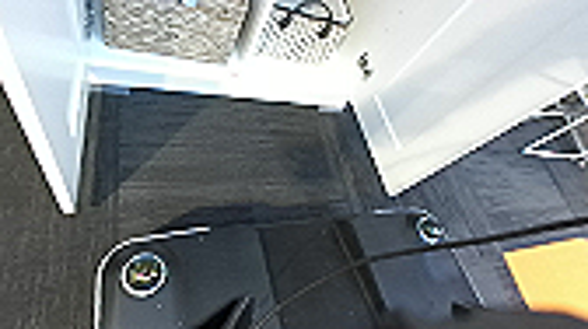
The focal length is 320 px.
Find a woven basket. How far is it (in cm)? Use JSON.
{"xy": [169, 26], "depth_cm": 75.4}
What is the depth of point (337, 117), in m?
1.135
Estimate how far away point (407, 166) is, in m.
0.914
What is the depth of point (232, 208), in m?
0.817
